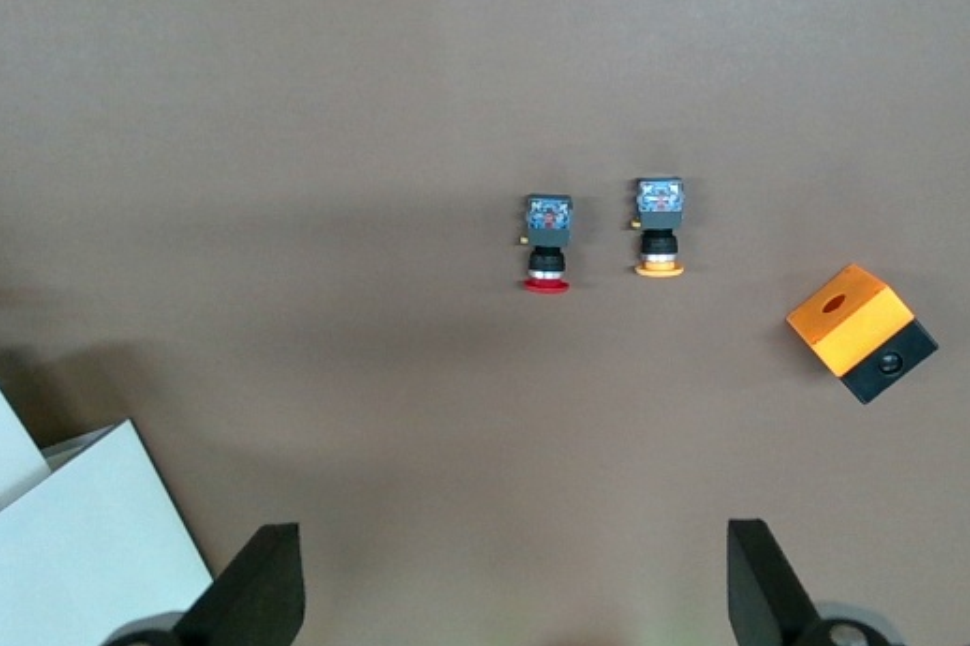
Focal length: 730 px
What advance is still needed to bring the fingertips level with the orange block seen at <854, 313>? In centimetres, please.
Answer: 37.0
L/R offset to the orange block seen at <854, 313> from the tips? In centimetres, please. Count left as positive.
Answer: -23.1
